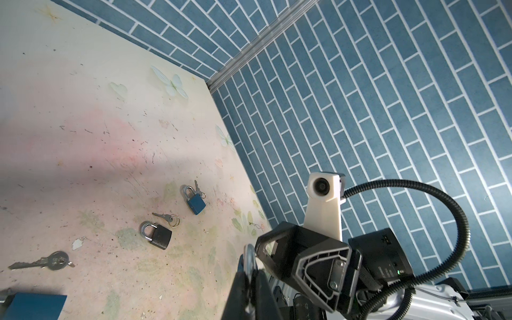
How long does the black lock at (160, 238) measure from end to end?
2.1 inches
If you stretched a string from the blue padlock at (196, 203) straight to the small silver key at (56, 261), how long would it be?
9.1 inches
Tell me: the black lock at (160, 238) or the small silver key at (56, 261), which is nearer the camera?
The small silver key
